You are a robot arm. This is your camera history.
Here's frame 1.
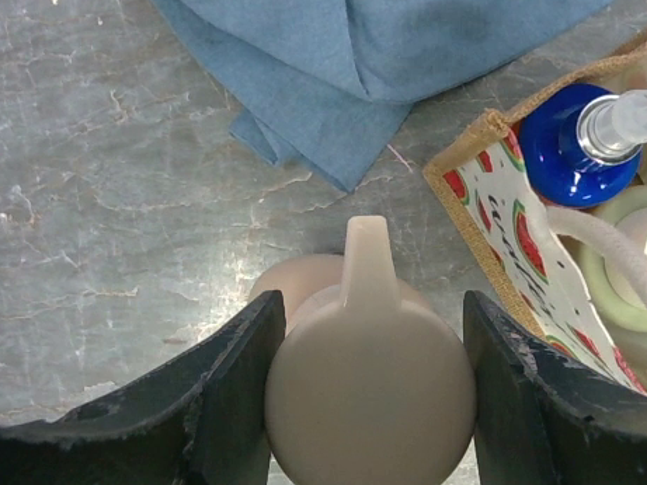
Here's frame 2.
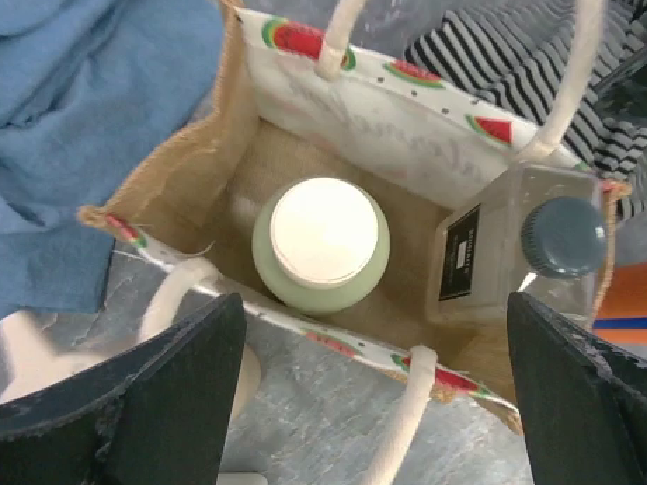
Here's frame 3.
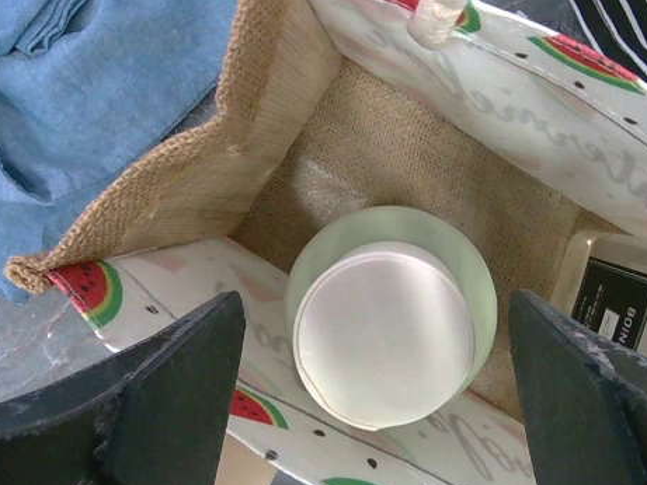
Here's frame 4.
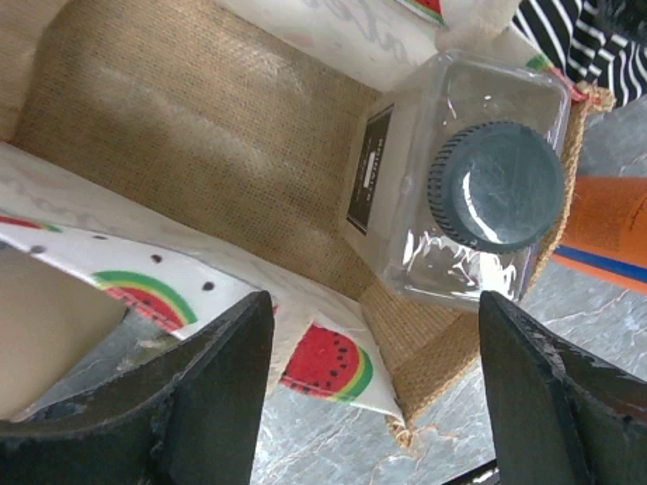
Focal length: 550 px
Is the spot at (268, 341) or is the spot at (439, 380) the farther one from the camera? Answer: the spot at (439, 380)
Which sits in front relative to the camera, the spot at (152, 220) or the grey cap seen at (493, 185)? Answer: the grey cap seen at (493, 185)
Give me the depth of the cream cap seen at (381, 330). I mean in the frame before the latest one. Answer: 13.9 cm
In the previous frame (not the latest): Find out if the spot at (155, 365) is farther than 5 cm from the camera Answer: yes
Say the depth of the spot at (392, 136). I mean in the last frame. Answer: 18.7 cm
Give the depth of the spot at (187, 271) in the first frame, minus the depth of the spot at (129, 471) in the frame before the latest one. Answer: 28.4 cm
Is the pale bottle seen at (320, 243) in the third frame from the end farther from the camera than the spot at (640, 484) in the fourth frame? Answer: yes
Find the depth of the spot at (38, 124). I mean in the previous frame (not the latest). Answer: 27.7 cm
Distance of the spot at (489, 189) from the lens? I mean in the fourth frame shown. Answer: 13.7 cm
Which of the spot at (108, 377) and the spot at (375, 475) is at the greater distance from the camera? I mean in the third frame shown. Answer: the spot at (375, 475)
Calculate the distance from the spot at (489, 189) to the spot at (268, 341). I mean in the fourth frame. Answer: 6.9 cm
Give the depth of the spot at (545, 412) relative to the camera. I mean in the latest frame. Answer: 8.5 cm
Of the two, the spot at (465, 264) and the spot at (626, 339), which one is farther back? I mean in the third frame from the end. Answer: the spot at (626, 339)
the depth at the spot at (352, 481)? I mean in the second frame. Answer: 37.5 cm
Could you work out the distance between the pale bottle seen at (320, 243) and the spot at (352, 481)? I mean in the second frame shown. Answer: 21.3 cm
